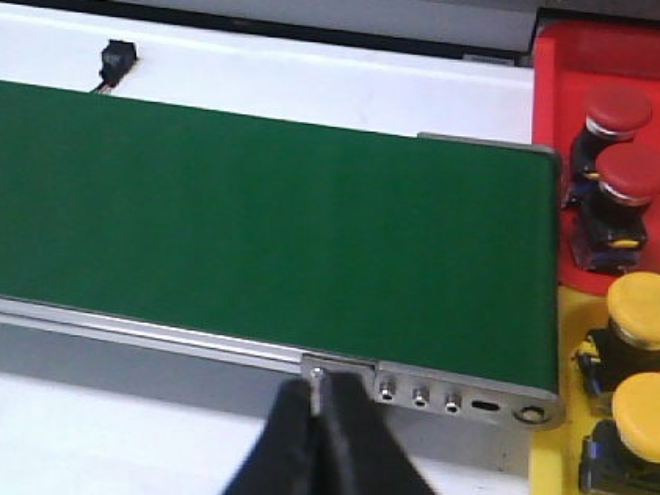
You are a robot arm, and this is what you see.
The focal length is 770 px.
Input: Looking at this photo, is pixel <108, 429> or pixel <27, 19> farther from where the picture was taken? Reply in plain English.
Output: Probably pixel <27, 19>.
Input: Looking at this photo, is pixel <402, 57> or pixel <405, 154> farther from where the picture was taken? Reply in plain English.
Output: Probably pixel <402, 57>.
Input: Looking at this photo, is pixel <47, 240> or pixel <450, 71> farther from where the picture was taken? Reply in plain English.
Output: Probably pixel <450, 71>.
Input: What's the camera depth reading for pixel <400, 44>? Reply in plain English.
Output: Depth: 60 cm.
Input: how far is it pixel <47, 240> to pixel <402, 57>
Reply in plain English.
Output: They're about 32 cm apart.
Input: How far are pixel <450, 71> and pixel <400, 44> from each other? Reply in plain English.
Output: ~5 cm
